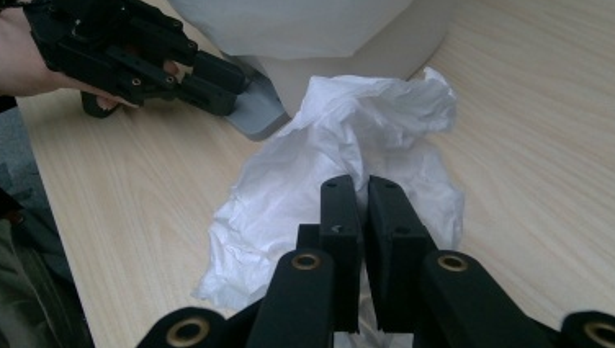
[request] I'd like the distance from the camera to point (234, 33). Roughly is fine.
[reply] roughly 8 inches
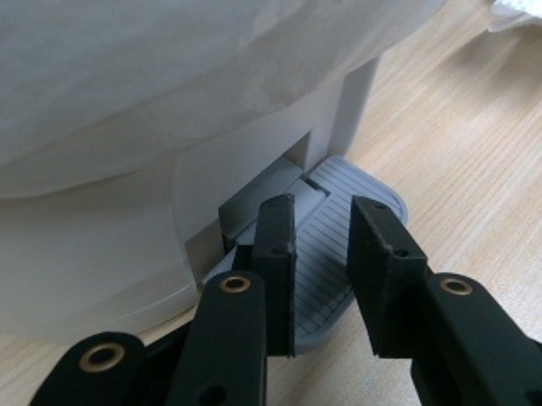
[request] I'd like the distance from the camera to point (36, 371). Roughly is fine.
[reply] roughly 4 inches
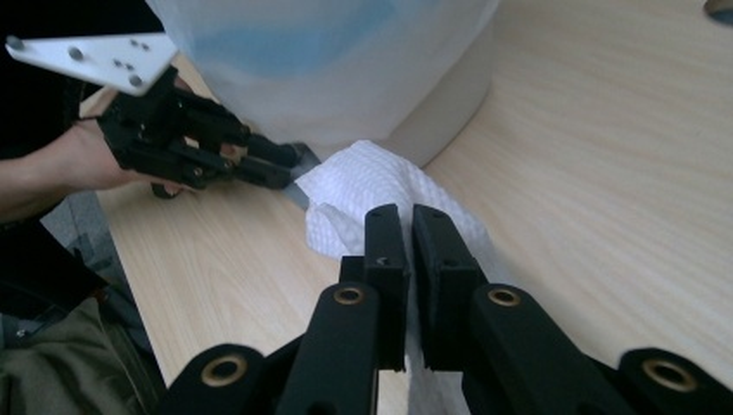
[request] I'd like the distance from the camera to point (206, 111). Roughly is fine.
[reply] roughly 12 inches
